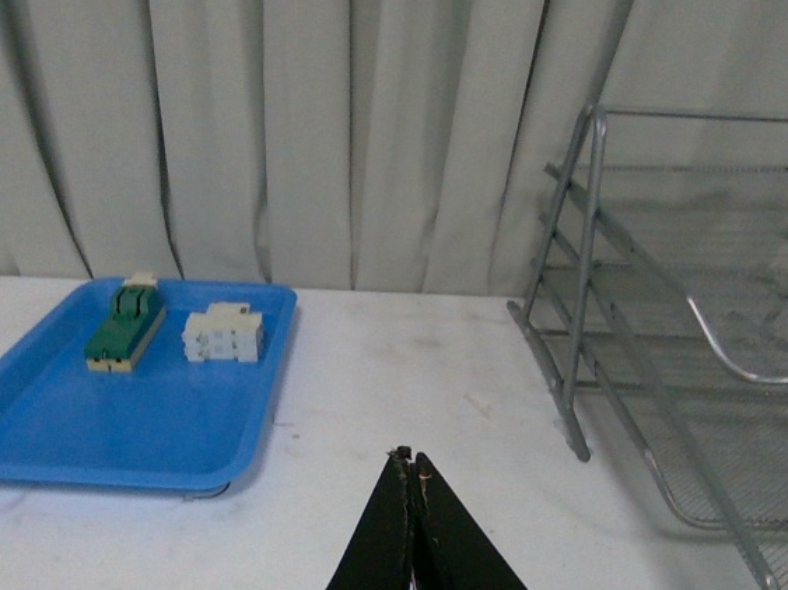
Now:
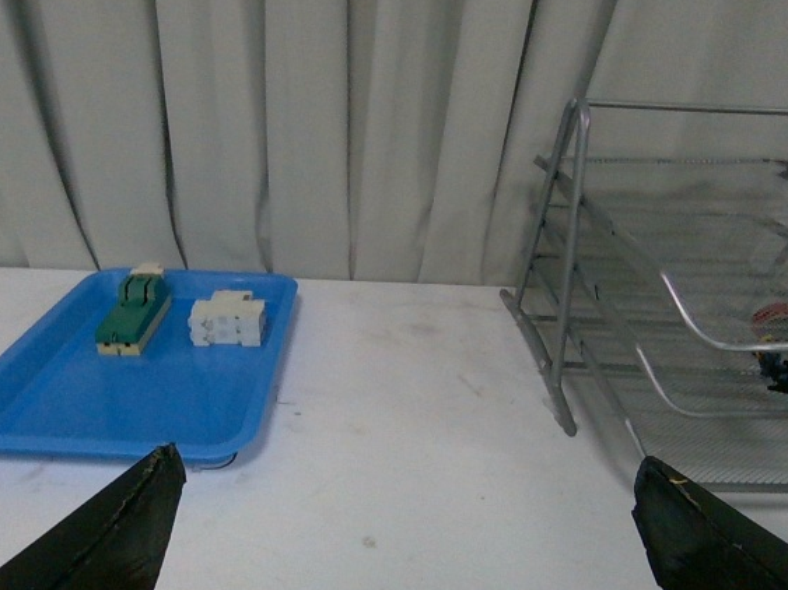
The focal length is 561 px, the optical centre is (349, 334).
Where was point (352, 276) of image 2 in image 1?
[353, 286]
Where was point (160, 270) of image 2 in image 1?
[154, 281]
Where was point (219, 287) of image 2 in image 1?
[215, 299]
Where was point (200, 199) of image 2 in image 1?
[196, 206]
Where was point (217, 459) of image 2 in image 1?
[210, 488]
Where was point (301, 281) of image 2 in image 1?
[301, 292]
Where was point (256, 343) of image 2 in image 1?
[253, 359]
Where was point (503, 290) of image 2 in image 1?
[510, 301]
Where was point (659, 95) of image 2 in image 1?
[677, 101]
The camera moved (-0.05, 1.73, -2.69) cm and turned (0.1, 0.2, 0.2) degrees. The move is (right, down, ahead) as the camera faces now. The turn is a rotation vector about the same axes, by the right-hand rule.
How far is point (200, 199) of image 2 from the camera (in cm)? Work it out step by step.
In image 1: (196, 206)
Lens distortion: small
With the camera's turn undone = (196, 206) rotated by (-0.1, -0.2, -0.2) degrees = (194, 207)
Disparity in y = 207 - 199 = 8 px, too small to triangulate
Depth: about 68.7 cm
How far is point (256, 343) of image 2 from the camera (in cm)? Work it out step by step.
In image 1: (253, 359)
Lens distortion: small
With the camera's turn undone = (253, 359) rotated by (-0.1, -0.2, -0.2) degrees = (251, 360)
Disparity in y = 360 - 343 = 17 px
Pixels from centre = 360 - 334 = 26 px
Depth = (focal length * move down - pixels from centre * move ahead) / disparity = (561 * 1.73 - 26 * (-2.69)) / 17 = (970.53 - (-69.94)) / 17 = 1040.47 / 17 = 61.2 cm
